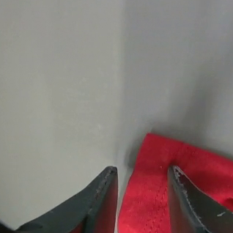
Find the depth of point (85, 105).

I'd say 5.9 inches.

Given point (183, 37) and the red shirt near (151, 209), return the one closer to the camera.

Point (183, 37), by the look of it.

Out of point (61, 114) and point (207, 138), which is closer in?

Point (207, 138) is nearer.

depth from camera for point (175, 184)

Around 4.5 inches.

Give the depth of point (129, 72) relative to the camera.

The camera is 5.3 inches from point (129, 72).

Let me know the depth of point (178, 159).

5.5 inches, roughly.

